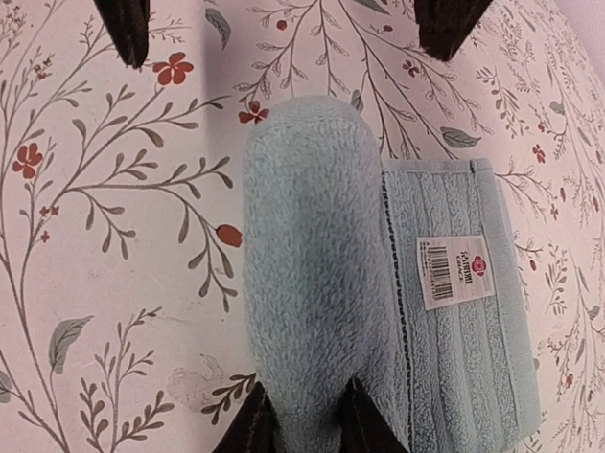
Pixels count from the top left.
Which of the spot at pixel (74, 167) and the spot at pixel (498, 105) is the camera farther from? The spot at pixel (498, 105) is the more distant one.
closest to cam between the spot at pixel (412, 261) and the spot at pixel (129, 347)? The spot at pixel (129, 347) is the nearer one.
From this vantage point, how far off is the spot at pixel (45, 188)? Roughly 10.4 cm from the viewpoint.
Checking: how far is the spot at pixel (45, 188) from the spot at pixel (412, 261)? That's roughly 15.8 cm.
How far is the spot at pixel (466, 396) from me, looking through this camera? The spot at pixel (466, 396) sits about 12.3 cm away.
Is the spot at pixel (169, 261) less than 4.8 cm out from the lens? no
